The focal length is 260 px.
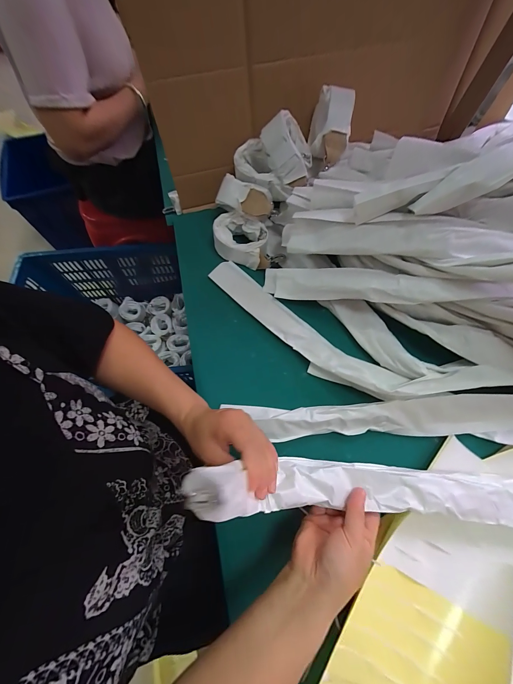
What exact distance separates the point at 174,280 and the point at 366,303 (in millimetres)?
926

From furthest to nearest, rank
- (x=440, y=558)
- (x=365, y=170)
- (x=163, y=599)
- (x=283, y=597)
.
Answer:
1. (x=365, y=170)
2. (x=163, y=599)
3. (x=440, y=558)
4. (x=283, y=597)

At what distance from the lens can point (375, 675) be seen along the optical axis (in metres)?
0.278

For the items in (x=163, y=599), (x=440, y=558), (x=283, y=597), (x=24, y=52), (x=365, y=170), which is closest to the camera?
(x=283, y=597)

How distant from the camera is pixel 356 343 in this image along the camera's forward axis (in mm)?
438

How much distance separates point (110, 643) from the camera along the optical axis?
0.599 ft

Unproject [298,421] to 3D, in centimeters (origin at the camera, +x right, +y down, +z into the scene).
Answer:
(5.9, 11.1, 36.6)

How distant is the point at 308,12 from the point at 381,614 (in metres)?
0.745

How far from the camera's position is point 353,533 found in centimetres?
26.1

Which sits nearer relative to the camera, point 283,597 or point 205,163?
point 283,597

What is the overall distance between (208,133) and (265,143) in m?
0.154

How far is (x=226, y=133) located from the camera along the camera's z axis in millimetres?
359

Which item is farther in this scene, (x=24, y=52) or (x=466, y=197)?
(x=24, y=52)

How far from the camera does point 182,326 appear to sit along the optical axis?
44.94 inches

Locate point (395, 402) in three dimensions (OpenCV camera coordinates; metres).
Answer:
(0.200, 0.087, 0.377)

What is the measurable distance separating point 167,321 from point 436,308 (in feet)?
3.361

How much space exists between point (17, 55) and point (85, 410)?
749 millimetres

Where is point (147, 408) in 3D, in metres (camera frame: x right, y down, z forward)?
(-0.203, 0.123, 0.488)

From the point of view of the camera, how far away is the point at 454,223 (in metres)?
0.359

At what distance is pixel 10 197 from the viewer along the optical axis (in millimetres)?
1218

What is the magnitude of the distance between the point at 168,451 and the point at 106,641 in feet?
0.917

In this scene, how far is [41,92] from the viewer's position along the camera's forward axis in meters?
0.524

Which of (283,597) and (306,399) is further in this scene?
(306,399)
